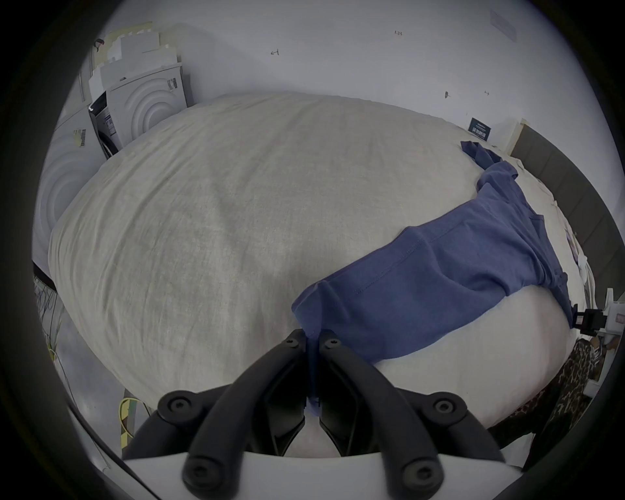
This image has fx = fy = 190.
1. Estimate the distance that separates the spot at pixel [197, 353] and the spot at pixel [451, 329]. [metres] Roughly is fine.
0.19
2. Tell me how much more distant the spot at pixel [202, 159] is than the spot at pixel [155, 278]. [metres] Roughly is fine.
0.11
3. distance camera the spot at pixel [433, 300]
[metres] Roughly is fine.
0.12
